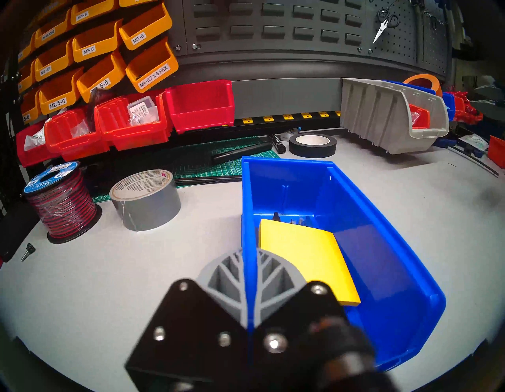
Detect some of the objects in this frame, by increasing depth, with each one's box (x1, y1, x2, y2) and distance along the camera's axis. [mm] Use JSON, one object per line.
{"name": "silver duct tape roll", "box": [109, 170, 181, 232], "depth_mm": 228}
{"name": "yellow plastic bin", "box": [119, 3, 172, 50], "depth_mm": 263}
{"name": "red plastic bin", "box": [94, 90, 173, 150], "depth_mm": 269}
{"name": "yellow plastic bin", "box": [77, 50, 126, 103], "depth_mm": 319}
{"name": "yellow plastic bin", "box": [126, 37, 179, 93], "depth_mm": 345}
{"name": "red plastic bin", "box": [165, 80, 235, 134], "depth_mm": 401}
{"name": "black tape roll", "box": [289, 134, 337, 158], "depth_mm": 411}
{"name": "green cutting mat", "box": [93, 137, 279, 203], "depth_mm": 436}

